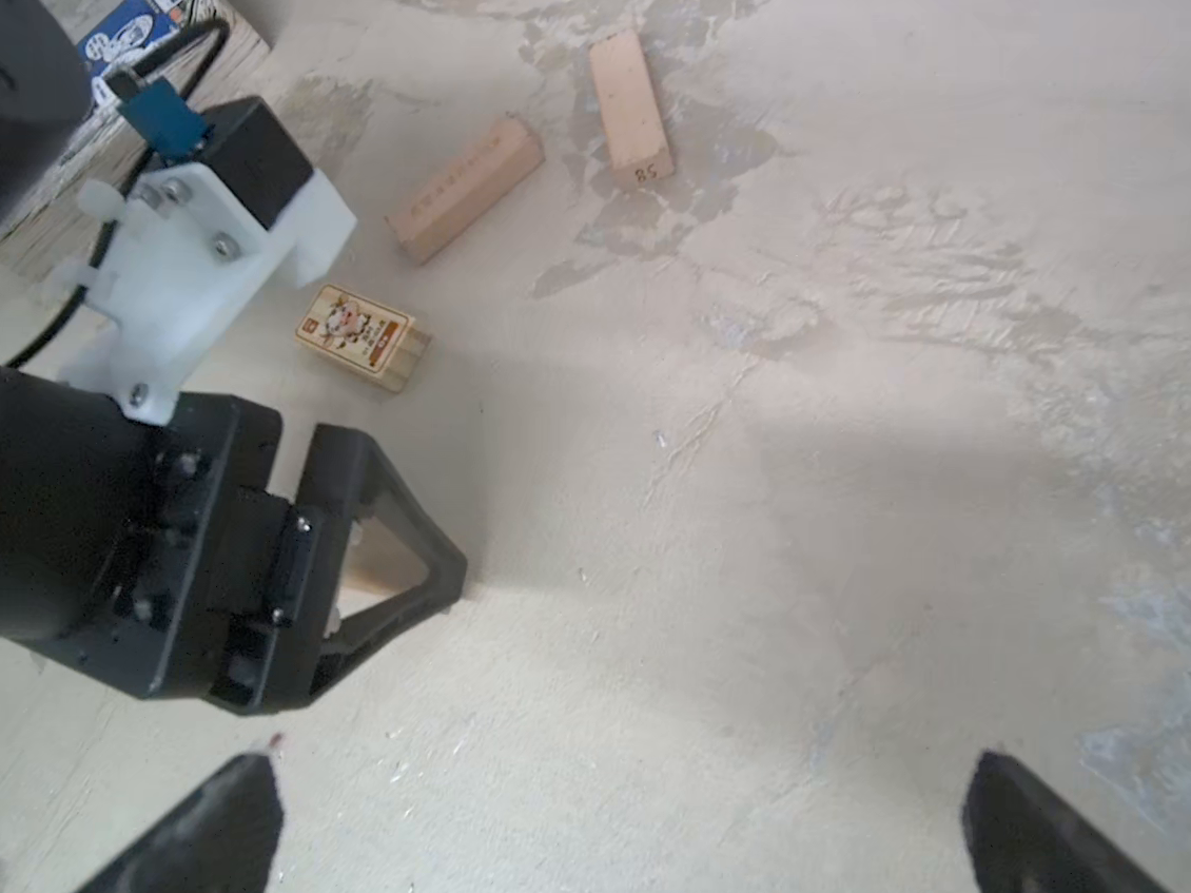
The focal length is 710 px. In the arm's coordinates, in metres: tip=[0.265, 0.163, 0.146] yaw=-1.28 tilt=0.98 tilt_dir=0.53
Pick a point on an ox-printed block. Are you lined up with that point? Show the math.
Ox-printed block: pixel (362, 336)
Spot straight below the gripper: (764, 796)
Offset right in the picture ≈ -0.154 m
Offset up in the picture ≈ 0.165 m
Picture right, in the arm's axes = (cos(yaw), sin(yaw)) = (cos(-1.28), sin(-1.28)) = (0.287, -0.958)
Picture up, in the arm's axes = (-sin(yaw), cos(yaw)) = (0.958, 0.287)
Move = offset right · picture right + offset up · picture up = -0.154 · (0.287, -0.958) + 0.165 · (0.958, 0.287) = (0.114, 0.195) m
New position = tip + move = (0.265, 0.163) + (0.114, 0.195) = (0.379, 0.358) m
Length of the move = √(0.114² + 0.195²) = 0.226 m
Lined up (within 0.02 m)? 0.226 ≥ 0.02, so no
